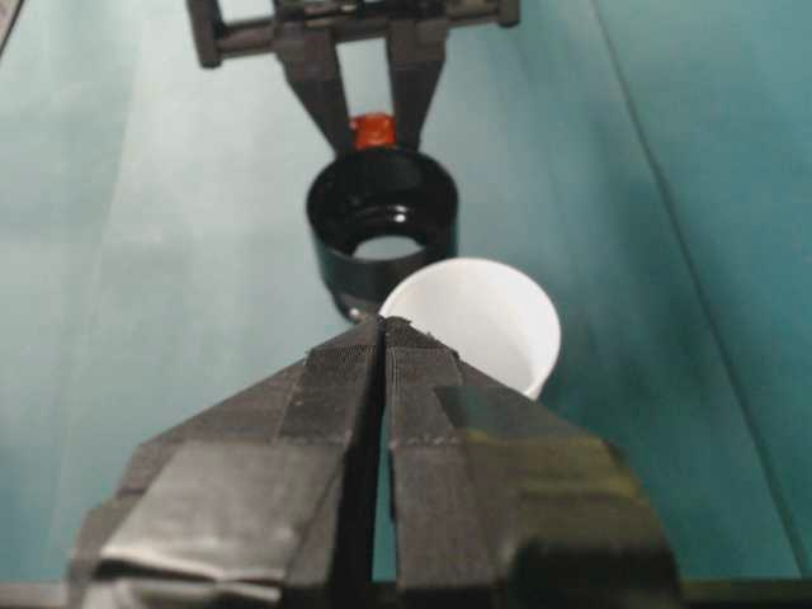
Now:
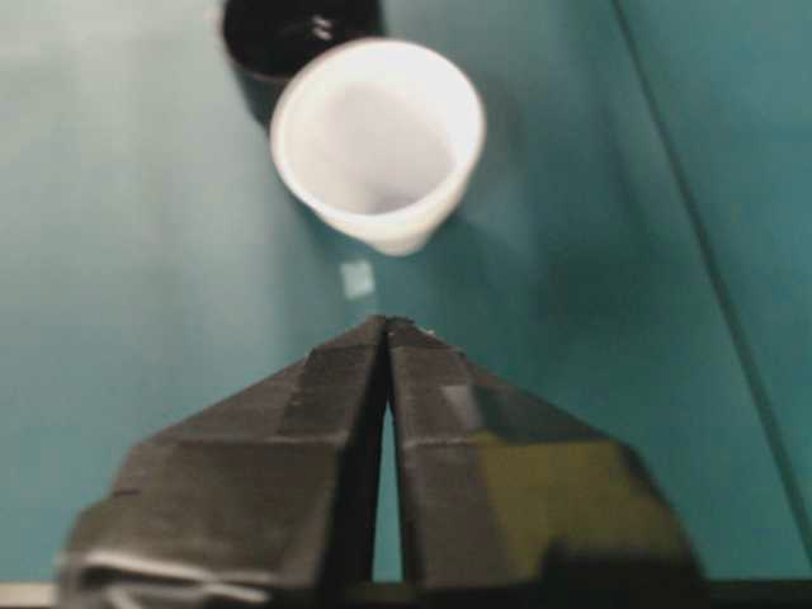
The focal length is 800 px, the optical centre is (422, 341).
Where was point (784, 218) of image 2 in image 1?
out of view
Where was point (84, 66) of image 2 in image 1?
[200, 256]
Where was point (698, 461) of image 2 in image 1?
out of view
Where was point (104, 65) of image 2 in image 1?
[218, 256]
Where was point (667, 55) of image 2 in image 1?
[730, 287]
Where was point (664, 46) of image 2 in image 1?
[726, 279]
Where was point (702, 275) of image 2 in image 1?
[763, 495]
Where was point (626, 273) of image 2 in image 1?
[689, 486]
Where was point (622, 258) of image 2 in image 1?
[685, 471]
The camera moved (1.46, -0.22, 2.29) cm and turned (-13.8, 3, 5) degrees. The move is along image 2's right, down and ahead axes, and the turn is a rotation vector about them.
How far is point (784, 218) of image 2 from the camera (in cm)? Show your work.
In image 1: out of view, so can't triangulate
Depth by eye ≈ 34.3 cm
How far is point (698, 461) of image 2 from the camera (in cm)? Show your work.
In image 1: out of view, so can't triangulate
Depth by eye ≈ 30.7 cm
